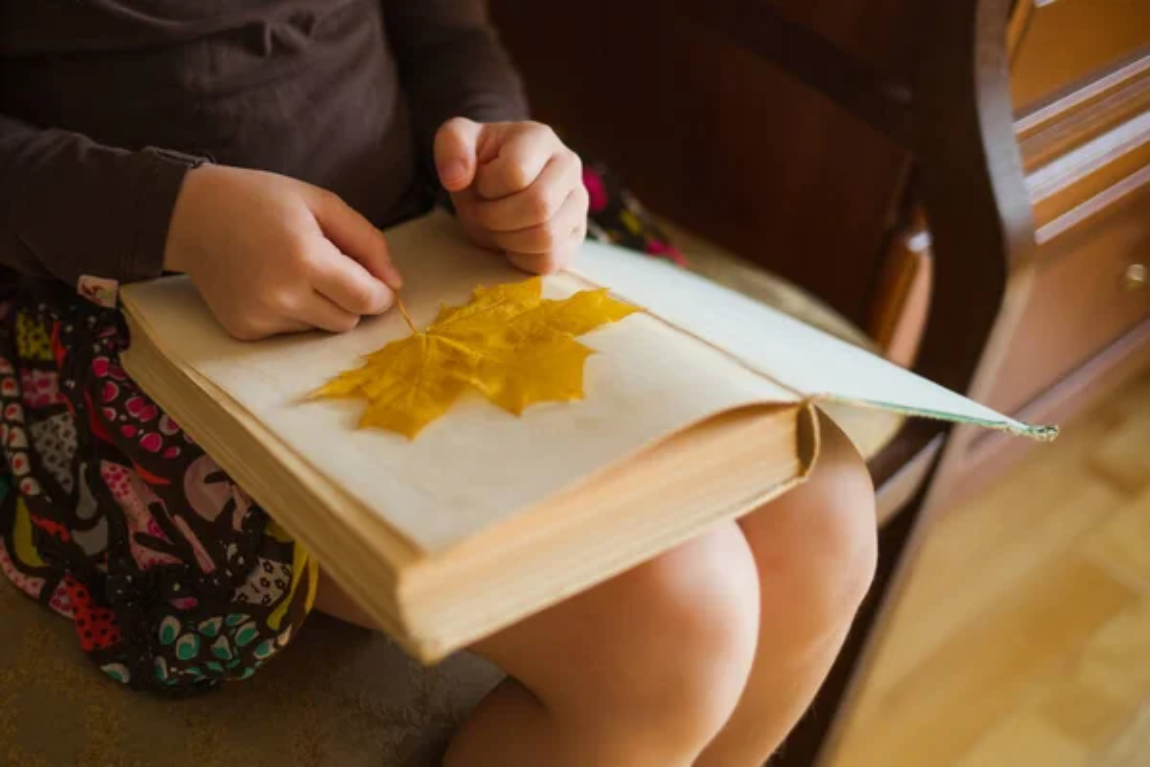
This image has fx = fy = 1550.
The surface at (978, 309) vs the thick book seen at (520, 474): is the first one nearer the camera? Answer yes or no. -> No.
Judge whether the yellow maple leaf seen at (482, 355) lies more than 130 centimetres away from the camera. Answer yes or no. -> No.
Give the depth of the surface at (524, 204) relative to the camera. (Unit: cm) No need to be exact. -> 73 centimetres.
From the camera's point of view, is the surface at (395, 315) more than 200 centimetres away? Answer yes or no. -> No.
In this picture, how far from the camera is the surface at (384, 597), in cm? No need to be exact. -> 58 centimetres.
Please determine how far apart the surface at (978, 309) and the thick book seen at (520, 474) are. (Unit: cm) No need to be exact. -> 36 centimetres.
